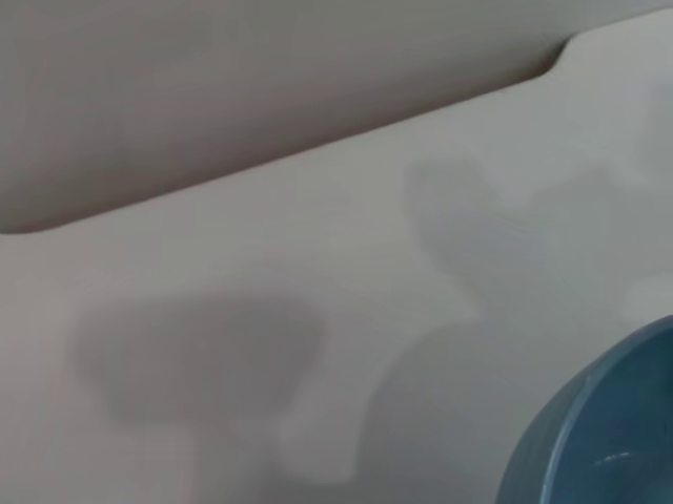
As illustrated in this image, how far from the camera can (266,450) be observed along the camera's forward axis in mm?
261

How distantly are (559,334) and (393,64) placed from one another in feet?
0.55

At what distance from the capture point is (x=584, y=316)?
0.32 meters

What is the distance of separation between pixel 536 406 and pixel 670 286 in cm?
10.9

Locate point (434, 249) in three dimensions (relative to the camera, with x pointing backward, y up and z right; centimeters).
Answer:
(-32.5, 0.3, 5.3)

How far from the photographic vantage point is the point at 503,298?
316mm

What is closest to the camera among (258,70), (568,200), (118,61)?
(118,61)

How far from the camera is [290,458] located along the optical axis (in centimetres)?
26.1

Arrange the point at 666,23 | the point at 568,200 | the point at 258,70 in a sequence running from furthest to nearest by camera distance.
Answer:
the point at 666,23
the point at 568,200
the point at 258,70

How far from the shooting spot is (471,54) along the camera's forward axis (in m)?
0.38

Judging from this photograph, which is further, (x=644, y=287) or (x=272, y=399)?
(x=644, y=287)

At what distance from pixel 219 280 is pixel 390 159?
0.392ft

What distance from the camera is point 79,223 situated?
0.30 meters

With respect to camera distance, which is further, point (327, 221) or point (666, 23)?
point (666, 23)

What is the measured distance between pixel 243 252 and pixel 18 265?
0.10 m

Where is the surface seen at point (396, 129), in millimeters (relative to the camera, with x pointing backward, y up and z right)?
(-362, 71, 38)

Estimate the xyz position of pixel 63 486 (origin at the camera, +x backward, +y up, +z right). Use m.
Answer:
(-0.242, -0.087, -0.099)

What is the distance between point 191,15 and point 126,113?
0.187 ft

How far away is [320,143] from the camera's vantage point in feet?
1.24

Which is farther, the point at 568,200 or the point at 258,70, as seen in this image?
the point at 568,200

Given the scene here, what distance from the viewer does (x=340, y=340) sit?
0.29 m

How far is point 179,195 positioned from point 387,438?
0.15 m

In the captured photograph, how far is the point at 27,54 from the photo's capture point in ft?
0.79
